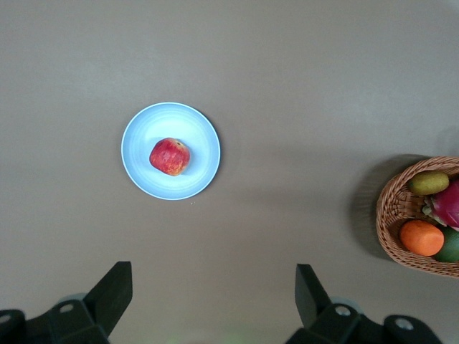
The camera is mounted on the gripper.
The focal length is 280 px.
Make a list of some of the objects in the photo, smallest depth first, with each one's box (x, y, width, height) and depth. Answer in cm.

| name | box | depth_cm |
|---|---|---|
| red apple | [149, 138, 41, 38] | 51.2 |
| green avocado | [408, 171, 41, 25] | 53.7 |
| orange fruit | [399, 220, 46, 37] | 55.5 |
| light blue plate | [121, 102, 99, 98] | 56.4 |
| brown wicker basket | [377, 156, 82, 122] | 60.0 |

